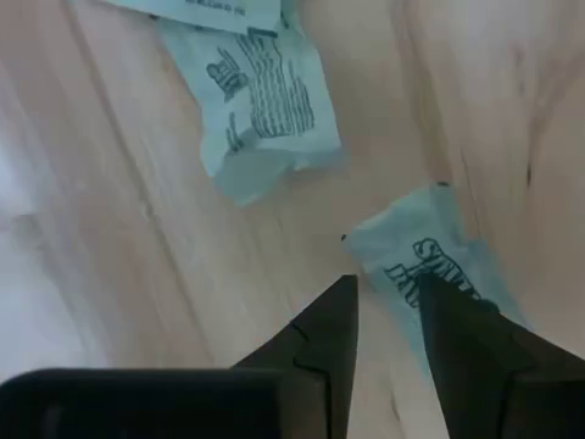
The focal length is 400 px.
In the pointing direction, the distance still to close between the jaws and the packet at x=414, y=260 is 0.7 cm.
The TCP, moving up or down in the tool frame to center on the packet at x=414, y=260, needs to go 0.6 cm up.
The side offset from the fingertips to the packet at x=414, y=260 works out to 0.8 cm right.
